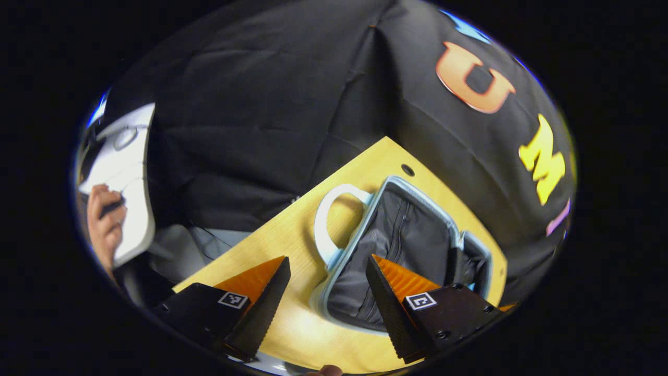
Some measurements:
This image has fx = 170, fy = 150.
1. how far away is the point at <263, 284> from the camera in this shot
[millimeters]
That's 86 millimeters.
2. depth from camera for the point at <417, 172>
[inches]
Estimated at 20.1 inches.
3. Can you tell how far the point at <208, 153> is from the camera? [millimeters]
Estimated at 543 millimeters.
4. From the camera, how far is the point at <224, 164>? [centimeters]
The depth is 61.5 centimeters.
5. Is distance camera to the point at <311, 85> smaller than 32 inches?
yes
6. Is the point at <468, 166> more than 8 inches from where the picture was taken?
yes
